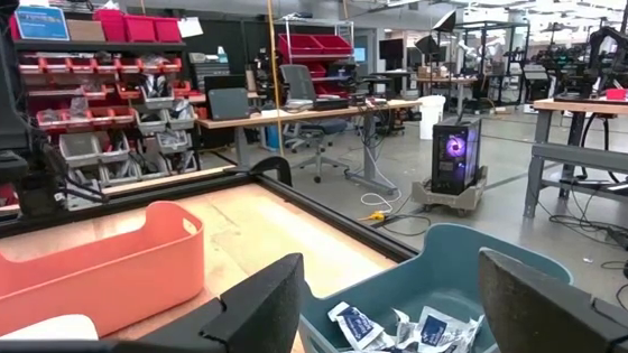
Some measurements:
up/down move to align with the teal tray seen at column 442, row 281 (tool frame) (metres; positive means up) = -0.157
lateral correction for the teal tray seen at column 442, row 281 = right
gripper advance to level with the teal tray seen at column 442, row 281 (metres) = 0.236
